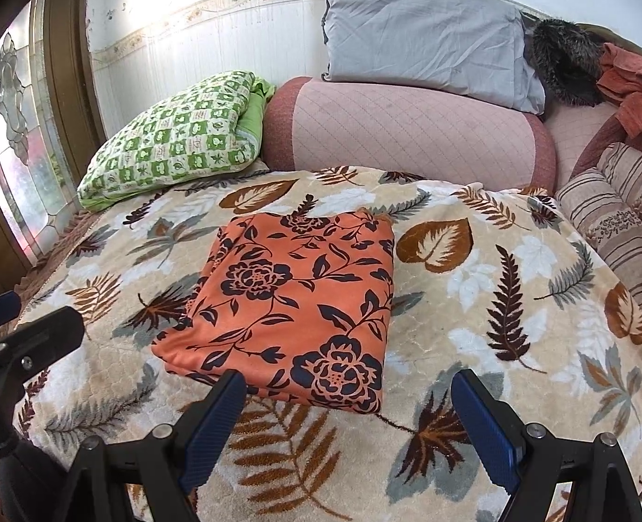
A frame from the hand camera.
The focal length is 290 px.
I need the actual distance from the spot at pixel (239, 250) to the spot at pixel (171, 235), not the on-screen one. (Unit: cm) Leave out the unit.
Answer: 22.6
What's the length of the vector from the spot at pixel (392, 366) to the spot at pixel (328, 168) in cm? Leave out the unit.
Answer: 53.0
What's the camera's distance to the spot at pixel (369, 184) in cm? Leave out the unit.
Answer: 59.8
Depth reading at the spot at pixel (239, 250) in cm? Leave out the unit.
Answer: 35.9
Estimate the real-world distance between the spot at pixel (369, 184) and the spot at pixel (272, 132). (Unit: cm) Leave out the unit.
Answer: 29.3
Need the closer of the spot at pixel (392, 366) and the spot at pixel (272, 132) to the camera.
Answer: spot at pixel (392, 366)
